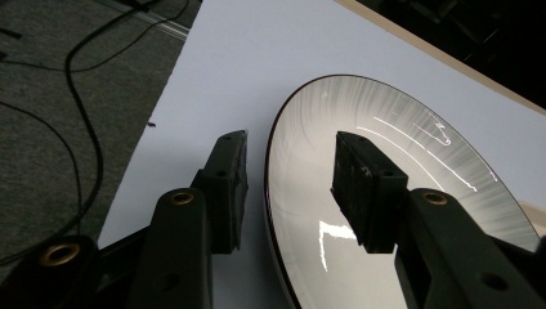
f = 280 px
| the surface at (343, 137) vs the plate located at (411, 161) nearer | surface at (343, 137) |
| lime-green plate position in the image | Not visible |
